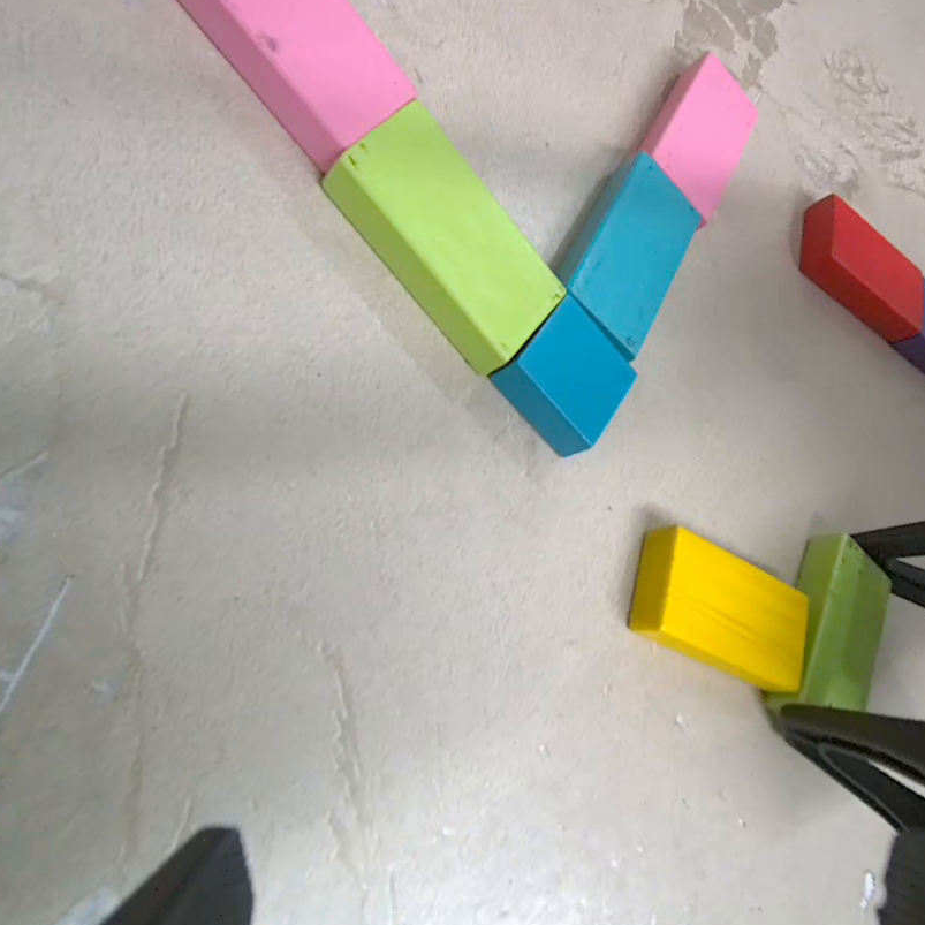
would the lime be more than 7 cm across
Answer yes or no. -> no
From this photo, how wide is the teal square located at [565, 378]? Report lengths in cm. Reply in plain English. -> The teal square located at [565, 378]: about 3.1 cm.
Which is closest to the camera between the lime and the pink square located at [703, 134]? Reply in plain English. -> The lime.
